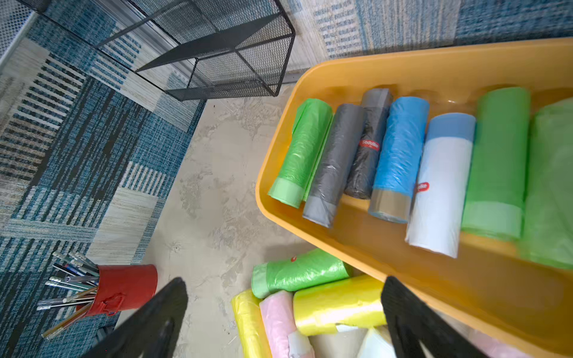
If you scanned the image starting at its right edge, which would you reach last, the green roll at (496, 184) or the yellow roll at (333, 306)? The yellow roll
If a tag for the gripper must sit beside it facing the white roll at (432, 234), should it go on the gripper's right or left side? Right
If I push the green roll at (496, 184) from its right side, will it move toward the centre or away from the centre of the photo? Toward the centre
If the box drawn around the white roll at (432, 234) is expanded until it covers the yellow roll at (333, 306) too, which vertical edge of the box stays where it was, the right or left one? Right
